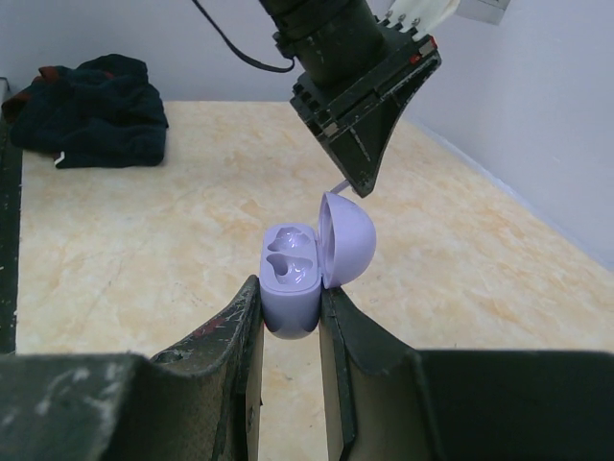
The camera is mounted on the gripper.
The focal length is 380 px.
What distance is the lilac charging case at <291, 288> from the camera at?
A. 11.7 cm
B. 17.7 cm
A. 11.7 cm
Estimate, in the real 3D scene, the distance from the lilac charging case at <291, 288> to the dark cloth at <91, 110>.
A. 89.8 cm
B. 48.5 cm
B. 48.5 cm
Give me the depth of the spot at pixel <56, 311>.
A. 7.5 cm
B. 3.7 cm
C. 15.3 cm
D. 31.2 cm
D. 31.2 cm
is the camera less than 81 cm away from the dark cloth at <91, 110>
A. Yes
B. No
A. Yes
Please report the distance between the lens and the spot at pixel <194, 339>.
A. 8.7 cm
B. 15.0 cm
A. 8.7 cm
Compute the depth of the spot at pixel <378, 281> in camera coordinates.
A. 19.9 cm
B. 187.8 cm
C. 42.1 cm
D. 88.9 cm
C. 42.1 cm
